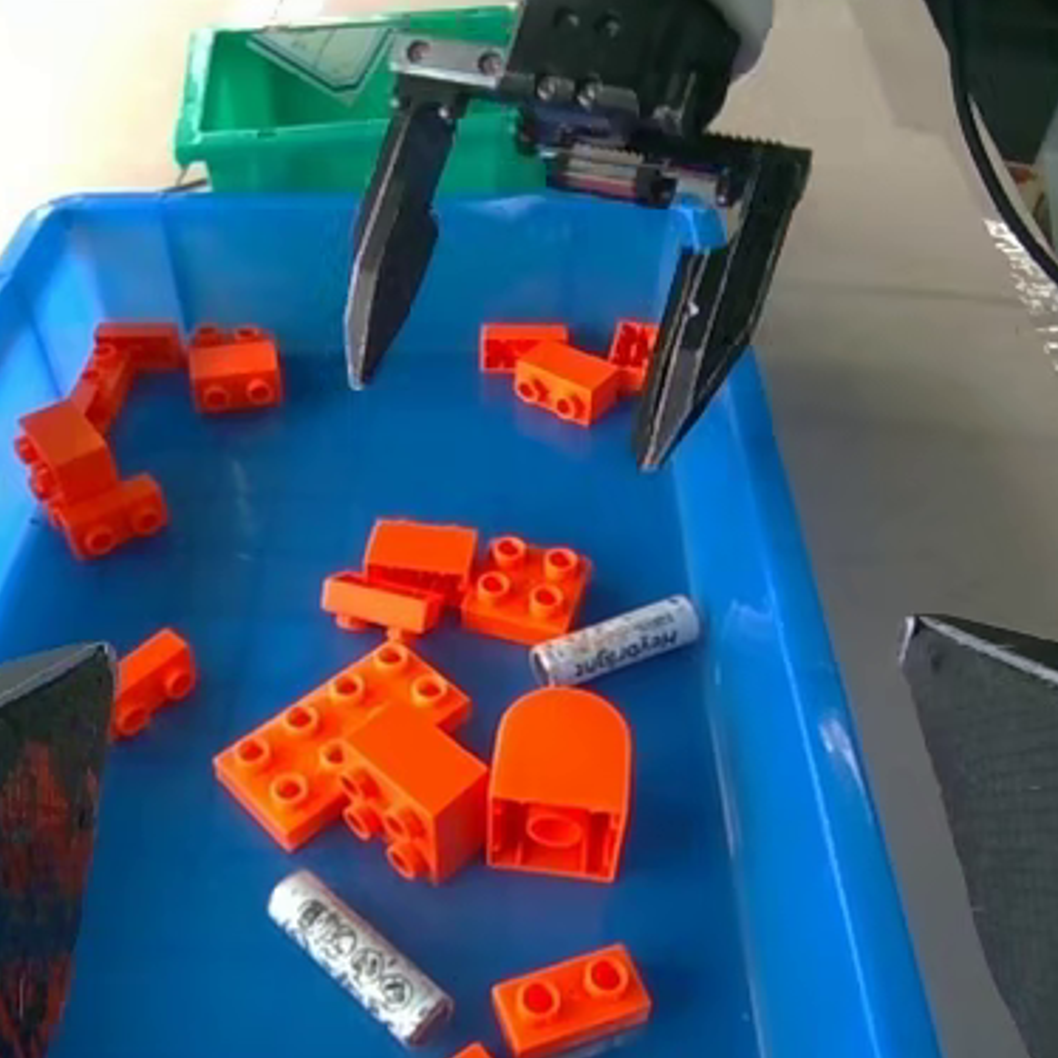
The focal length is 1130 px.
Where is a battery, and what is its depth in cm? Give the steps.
Pixel: (343, 943)
Endpoints: (280, 882), (433, 1028)
Size in pixels = √((433 − 280)² + (1028 − 882)²) = 211 px
True size ≈ 4.6 cm
Depth = focal length × true size ÷ size in pixels = 1130 × 4.6 ÷ 211 = 24.6 cm
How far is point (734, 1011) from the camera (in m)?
0.233
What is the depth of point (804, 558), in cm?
25.0
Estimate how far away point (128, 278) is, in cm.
38.7
